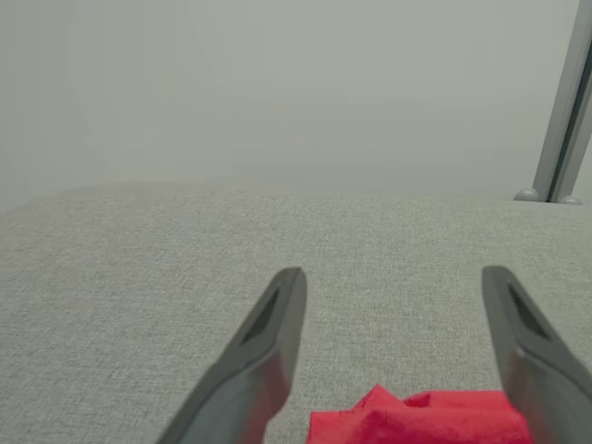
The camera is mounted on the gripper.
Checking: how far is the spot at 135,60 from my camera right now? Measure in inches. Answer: It's about 28.6 inches away.
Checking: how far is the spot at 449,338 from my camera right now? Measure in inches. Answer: It's about 8.7 inches away.
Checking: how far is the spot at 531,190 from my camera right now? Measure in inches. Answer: It's about 26.2 inches away.
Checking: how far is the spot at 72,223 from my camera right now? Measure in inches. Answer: It's about 15.1 inches away.
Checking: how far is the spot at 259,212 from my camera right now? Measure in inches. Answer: It's about 14.6 inches away.
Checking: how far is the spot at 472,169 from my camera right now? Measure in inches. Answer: It's about 26.5 inches away.
